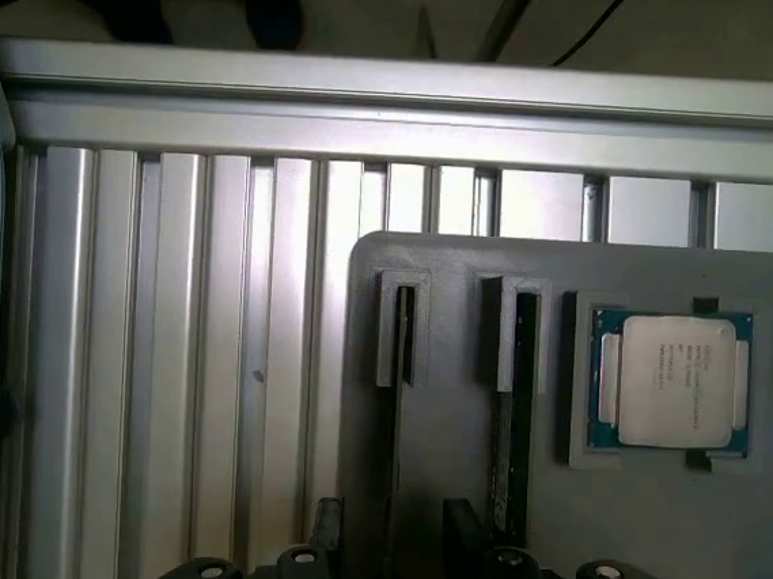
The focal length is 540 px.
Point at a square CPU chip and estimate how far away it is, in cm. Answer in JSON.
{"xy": [669, 389], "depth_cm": 17.0}
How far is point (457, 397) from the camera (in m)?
0.183
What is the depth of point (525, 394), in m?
0.159
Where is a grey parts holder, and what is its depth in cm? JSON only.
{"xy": [698, 525], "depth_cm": 18.4}
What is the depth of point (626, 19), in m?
1.039
